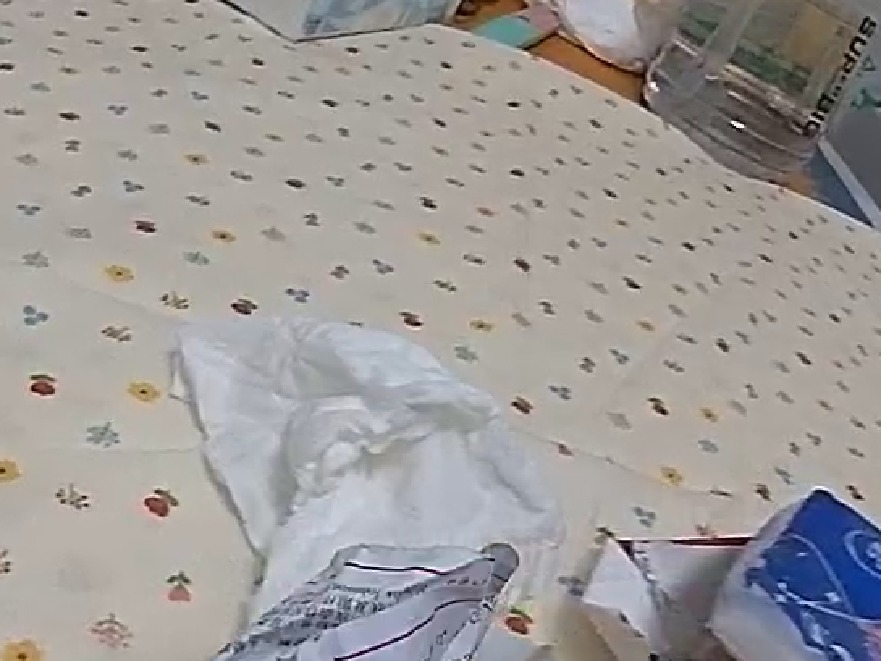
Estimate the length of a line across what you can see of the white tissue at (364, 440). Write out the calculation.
Actual span ~ 7.1 cm
Edge pixels: (212, 471), (502, 413)
Span in the image = sqrt((502 - 212)**2 + (471 - 413)**2) = 296 px
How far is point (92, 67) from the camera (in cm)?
38.2
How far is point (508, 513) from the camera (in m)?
0.214
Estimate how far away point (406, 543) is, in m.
0.207
